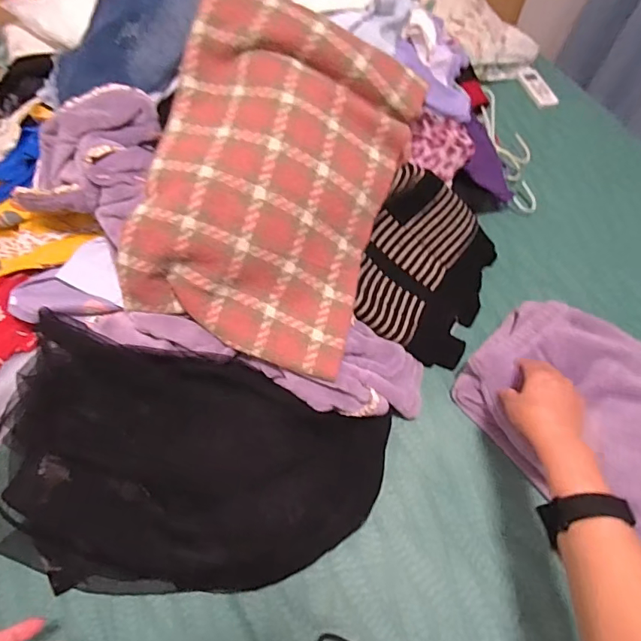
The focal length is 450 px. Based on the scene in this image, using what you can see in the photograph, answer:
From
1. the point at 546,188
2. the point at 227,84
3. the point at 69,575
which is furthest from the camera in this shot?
the point at 546,188

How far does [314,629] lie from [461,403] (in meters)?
0.332

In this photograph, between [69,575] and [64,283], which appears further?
[64,283]

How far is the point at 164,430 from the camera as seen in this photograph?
0.543m

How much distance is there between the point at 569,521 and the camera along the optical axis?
0.416 meters

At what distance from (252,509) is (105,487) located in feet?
0.583

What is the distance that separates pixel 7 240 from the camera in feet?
2.258

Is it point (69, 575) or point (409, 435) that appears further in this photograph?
point (409, 435)

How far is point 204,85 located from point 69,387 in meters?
0.434

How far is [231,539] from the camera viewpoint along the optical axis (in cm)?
49.2

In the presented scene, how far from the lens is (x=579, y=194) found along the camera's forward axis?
3.128ft

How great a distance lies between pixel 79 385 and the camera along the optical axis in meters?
0.556

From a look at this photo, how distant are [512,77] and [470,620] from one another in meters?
1.248

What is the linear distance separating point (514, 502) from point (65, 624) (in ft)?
1.780

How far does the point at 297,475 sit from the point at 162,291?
0.284 meters

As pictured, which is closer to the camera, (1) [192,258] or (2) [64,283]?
(1) [192,258]

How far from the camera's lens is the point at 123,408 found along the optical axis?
21.65 inches

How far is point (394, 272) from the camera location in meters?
0.713

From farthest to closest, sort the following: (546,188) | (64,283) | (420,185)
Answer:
(546,188)
(420,185)
(64,283)

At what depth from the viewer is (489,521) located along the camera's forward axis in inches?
22.69

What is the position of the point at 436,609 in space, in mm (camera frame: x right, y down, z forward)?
(125, 313, 508)

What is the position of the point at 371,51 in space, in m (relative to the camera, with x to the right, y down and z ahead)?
(0.070, -0.372, 0.605)

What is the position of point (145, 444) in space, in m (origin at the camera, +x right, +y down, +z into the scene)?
(-0.212, 0.149, 0.533)
